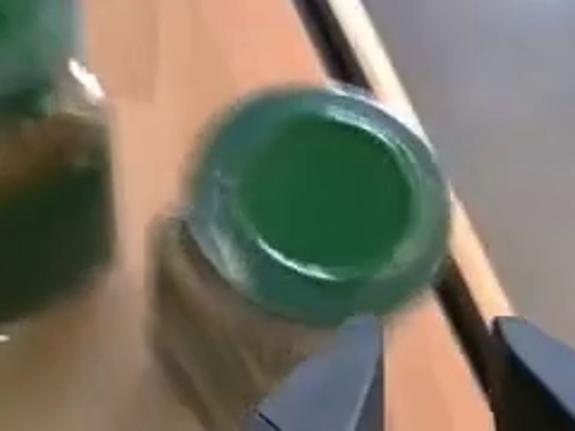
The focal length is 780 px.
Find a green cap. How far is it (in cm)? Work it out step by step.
Pixel: (319, 199)
Opposite edges: (190, 187), (445, 226)
Size in the image = sqrt((445 - 190)^2 + (226 - 187)^2) = 258 px
True size ≈ 4.2 cm
Depth = focal length * true size / size in the image = 780 * 4.2 / 258 = 12.7 cm
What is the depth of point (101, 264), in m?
0.209
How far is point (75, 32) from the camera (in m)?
0.129
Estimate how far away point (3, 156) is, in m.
0.134
